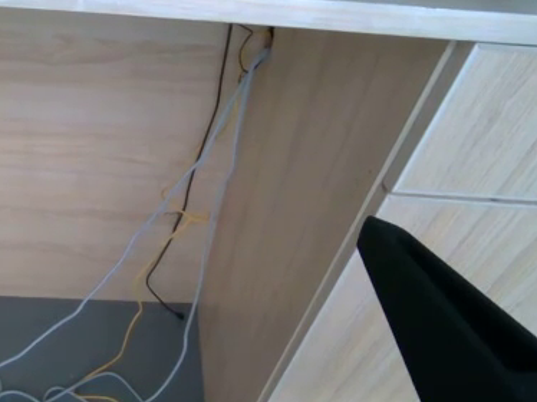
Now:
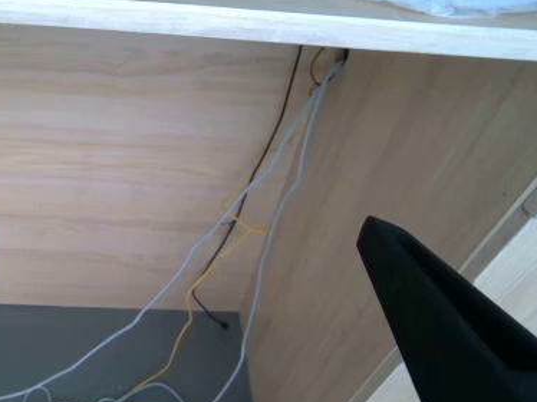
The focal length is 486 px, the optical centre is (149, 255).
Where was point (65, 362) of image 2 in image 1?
[18, 351]
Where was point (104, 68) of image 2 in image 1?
[36, 56]
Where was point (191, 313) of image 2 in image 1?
[141, 304]
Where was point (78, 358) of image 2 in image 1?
[31, 347]
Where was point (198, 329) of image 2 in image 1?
[152, 319]
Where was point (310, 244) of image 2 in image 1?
[244, 232]
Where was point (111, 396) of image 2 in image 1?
[61, 385]
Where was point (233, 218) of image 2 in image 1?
[180, 208]
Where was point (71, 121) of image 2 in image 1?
[9, 109]
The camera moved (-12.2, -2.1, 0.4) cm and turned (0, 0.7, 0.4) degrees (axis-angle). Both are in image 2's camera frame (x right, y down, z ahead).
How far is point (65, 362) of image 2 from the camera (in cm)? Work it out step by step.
Same point in image 1: (18, 351)
Lens distortion: small
With the camera's turn undone = (18, 351) rotated by (0, -0.7, -0.4) degrees = (12, 352)
Shift in x = 12 - 65 = -53 px
Pixels from centre = 12 - 149 = -137 px
Depth = (focal length · move right - pixels from centre · move ahead) / shift = (486 · (-12.2) - (-137) · 0.4) / (-53) = (-5929.2 - (-54.8)) / (-53) = -5874.4 / (-53) = 110.8 cm
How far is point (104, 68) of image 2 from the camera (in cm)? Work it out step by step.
Same point in image 1: (36, 56)
Lens distortion: small
With the camera's turn undone = (36, 56) rotated by (0, -0.7, -0.4) degrees = (28, 56)
Shift in x = 28 - 104 = -76 px
Pixels from centre = 28 - 149 = -121 px
Depth = (focal length · move right - pixels from centre · move ahead) / shift = (486 · (-12.2) - (-121) · 0.4) / (-76) = (-5929.2 - (-48.4)) / (-76) = -5880.8 / (-76) = 77.4 cm
